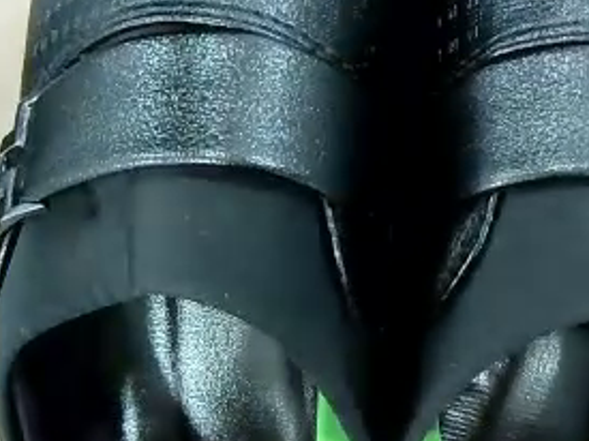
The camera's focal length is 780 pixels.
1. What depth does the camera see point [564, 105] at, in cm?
11.1 centimetres.
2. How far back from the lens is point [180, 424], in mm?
142 millimetres.
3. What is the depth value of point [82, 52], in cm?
12.7 centimetres.
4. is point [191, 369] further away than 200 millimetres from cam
No.
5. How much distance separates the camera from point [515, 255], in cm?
10.7 centimetres.
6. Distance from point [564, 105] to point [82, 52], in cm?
8.0 centimetres.
